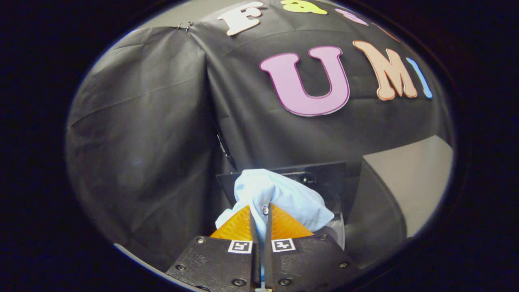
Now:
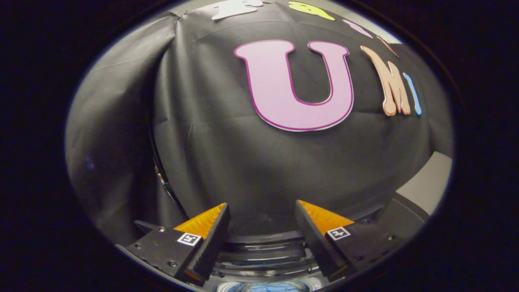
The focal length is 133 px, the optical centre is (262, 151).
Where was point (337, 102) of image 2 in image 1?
[336, 94]
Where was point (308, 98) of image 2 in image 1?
[315, 93]
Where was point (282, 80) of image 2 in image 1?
[295, 84]
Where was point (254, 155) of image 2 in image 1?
[285, 133]
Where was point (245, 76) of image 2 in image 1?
[271, 83]
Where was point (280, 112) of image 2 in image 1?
[298, 105]
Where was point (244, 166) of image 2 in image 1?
[280, 140]
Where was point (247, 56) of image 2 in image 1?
[270, 69]
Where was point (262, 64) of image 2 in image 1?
[280, 74]
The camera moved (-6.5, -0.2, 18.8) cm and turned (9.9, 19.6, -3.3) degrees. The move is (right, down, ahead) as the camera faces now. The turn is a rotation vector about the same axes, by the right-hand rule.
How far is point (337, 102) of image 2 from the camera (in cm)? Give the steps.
Match in image 1: (336, 94)
Lens distortion: too large to triangulate
Estimated depth ≈ 27.7 cm
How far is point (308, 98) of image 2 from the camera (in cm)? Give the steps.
Match in image 1: (315, 93)
Lens distortion: too large to triangulate
Estimated depth ≈ 28.1 cm
